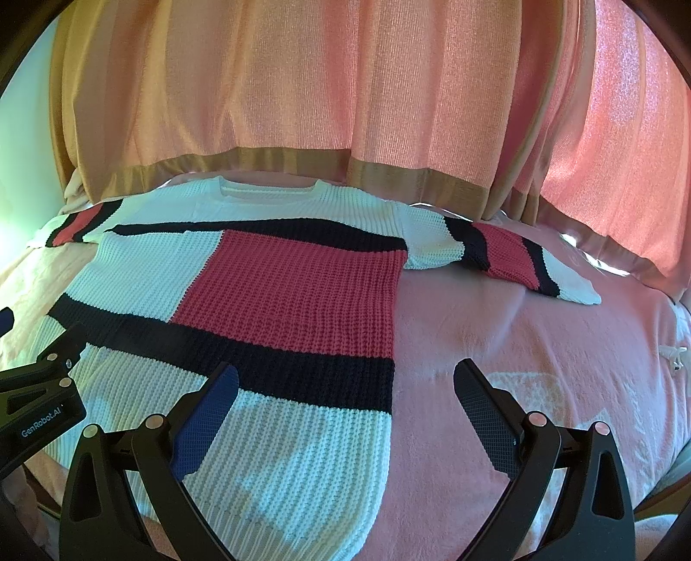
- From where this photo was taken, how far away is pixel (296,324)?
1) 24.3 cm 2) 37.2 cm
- 1)
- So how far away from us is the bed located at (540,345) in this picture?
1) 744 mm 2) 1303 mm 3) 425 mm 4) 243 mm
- 4)
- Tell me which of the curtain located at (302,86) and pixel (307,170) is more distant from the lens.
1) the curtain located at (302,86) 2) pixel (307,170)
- 2)
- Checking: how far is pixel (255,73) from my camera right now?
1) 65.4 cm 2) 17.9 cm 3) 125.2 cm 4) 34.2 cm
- 4)
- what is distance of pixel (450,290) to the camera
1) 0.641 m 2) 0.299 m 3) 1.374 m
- 2)
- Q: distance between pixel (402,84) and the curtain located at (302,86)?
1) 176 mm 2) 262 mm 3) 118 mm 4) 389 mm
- 1)
